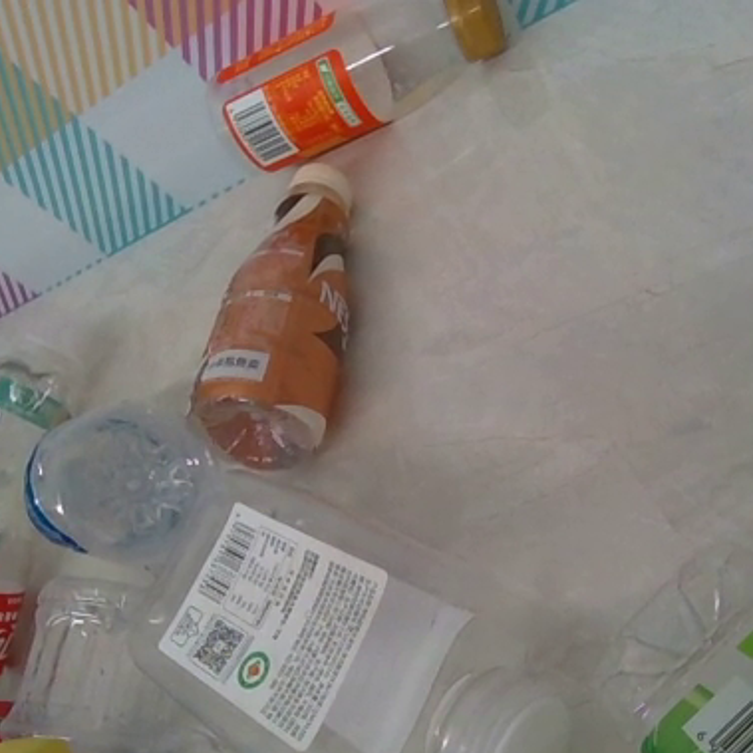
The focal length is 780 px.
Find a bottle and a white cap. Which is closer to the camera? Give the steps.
Bottle: at (267, 386), depth ≈ 31.2 cm
White cap: at (499, 724), depth ≈ 21.1 cm
Comparison: 21.1 < 31.2
Answer: white cap
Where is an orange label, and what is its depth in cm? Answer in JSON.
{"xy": [310, 110], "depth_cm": 40.4}
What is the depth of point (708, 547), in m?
0.246
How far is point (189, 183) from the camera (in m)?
0.520
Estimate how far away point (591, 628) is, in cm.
25.5
